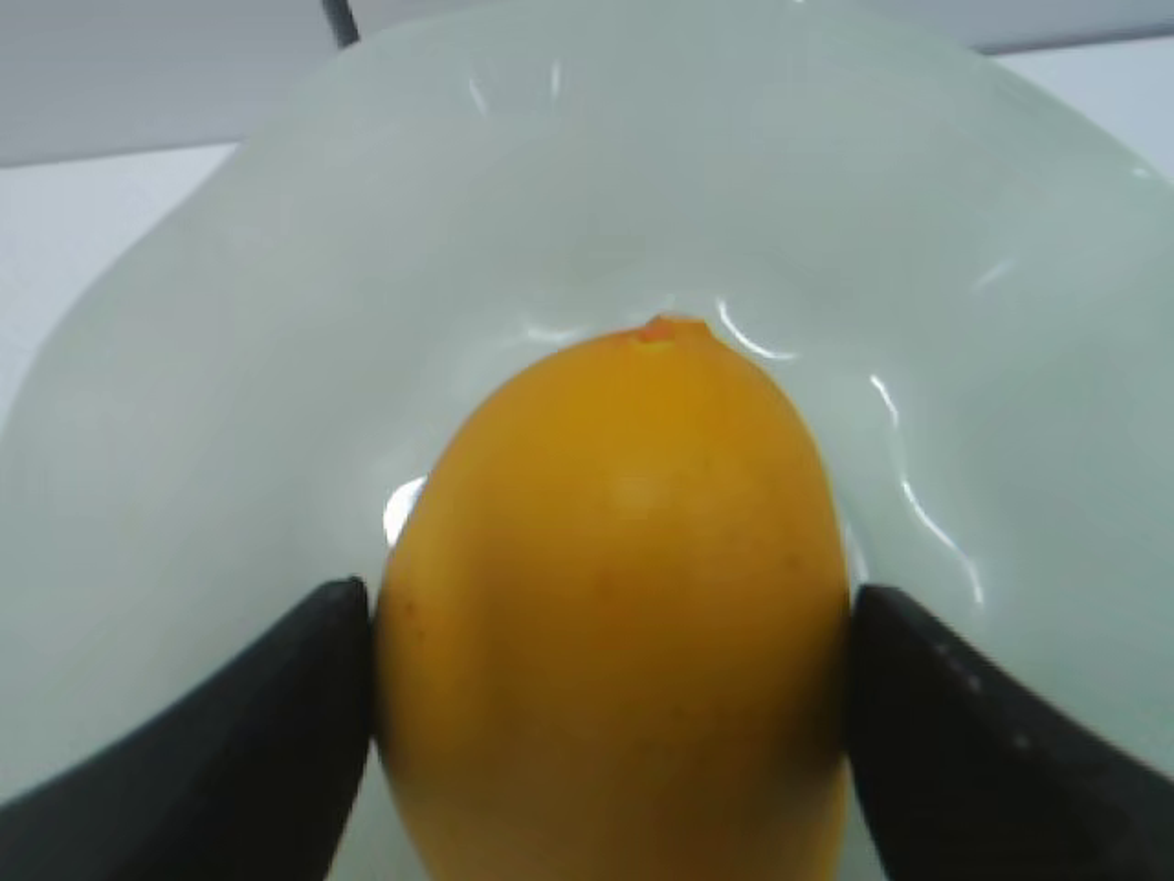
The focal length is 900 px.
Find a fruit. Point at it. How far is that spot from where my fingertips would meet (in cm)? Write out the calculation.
Where the fingertips would meet: pixel (607, 676), depth: about 12.0 cm
Fruit: pixel (613, 608), depth: about 9.5 cm
Forward = object depth - fingertip depth = 9.5 - 12.0 = -2.5 cm
Right of the fingertips: about 0.0 cm
Down from the fingertips: about -1.4 cm
Straight-line distance = sqrt(forward^2 + right^2 + down^2) = sqrt((-2.5)^2 + 0.0^2 + (-1.4)^2) = 2.9 cm
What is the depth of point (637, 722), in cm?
9.5
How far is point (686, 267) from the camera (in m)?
0.180
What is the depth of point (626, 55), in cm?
15.6
